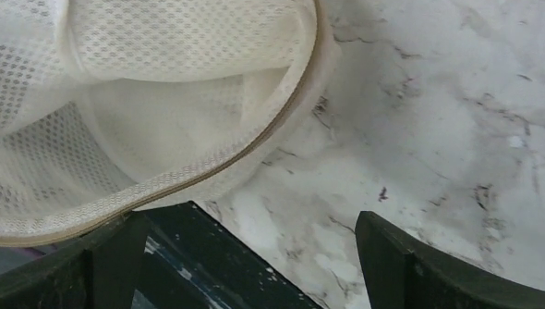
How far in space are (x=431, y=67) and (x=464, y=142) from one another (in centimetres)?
3.7

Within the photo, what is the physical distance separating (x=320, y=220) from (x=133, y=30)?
0.140 m

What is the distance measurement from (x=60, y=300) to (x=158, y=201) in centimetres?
6.2

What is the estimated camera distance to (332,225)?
23.0 centimetres

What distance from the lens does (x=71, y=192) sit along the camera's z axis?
206mm

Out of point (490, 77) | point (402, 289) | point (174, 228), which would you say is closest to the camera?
point (402, 289)

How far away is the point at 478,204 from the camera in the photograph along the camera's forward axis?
187 mm

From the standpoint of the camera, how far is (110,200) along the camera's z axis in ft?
0.465

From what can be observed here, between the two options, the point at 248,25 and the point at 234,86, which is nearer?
the point at 248,25

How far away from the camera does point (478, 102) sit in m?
0.173

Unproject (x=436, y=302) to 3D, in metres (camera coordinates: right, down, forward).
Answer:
(0.033, 0.030, 0.080)

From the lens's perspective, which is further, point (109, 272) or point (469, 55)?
point (469, 55)

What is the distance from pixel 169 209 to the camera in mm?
294

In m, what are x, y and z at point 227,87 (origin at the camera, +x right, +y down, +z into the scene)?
(-0.024, -0.036, 0.217)

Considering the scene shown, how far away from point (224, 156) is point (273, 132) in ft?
0.066

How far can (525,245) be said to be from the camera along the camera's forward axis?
183mm

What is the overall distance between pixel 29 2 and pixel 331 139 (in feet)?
0.507

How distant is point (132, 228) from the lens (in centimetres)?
13.1

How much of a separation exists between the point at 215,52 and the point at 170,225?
0.162m

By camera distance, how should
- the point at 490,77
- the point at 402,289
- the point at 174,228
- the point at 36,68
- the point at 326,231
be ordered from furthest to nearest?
the point at 174,228 > the point at 326,231 > the point at 36,68 > the point at 490,77 > the point at 402,289

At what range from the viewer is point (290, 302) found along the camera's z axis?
0.267m

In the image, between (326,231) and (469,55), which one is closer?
(469,55)

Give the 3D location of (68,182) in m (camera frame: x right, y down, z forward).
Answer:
(-0.108, 0.015, 0.209)
